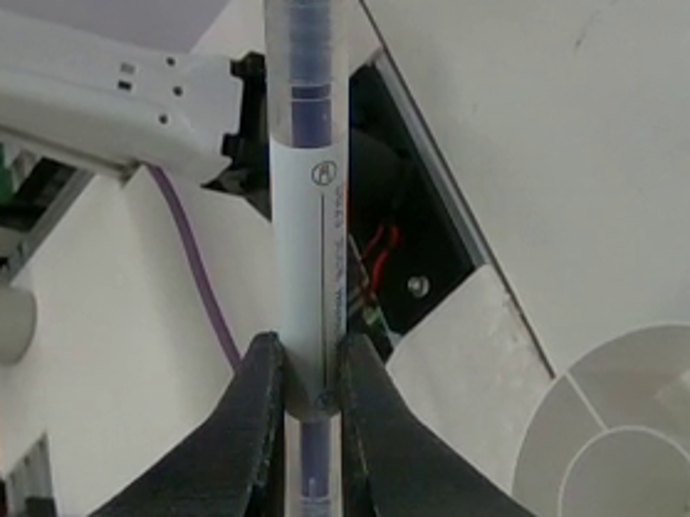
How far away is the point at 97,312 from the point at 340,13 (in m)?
0.842

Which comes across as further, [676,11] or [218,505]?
[676,11]

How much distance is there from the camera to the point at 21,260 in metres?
1.087

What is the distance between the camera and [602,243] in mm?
533

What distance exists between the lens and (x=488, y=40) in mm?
631

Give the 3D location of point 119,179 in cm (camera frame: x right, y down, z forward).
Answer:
(-21.9, -7.7, 93.9)

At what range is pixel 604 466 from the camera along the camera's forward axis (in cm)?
37.8

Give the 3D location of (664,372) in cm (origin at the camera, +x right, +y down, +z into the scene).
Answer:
(14.2, 5.0, 43.8)

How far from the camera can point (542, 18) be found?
0.600m

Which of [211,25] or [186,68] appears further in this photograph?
[211,25]

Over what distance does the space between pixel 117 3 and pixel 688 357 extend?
23.60 inches

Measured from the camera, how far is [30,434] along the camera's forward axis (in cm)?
96.2

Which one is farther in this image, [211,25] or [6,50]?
[211,25]

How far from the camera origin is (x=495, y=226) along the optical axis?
592 mm

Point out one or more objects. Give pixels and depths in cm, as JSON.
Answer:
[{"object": "white pen", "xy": [307, 115], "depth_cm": 11.6}]

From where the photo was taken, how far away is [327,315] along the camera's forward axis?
136 mm

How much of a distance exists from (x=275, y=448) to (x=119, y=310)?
81.9cm

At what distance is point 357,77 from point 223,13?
0.222 meters
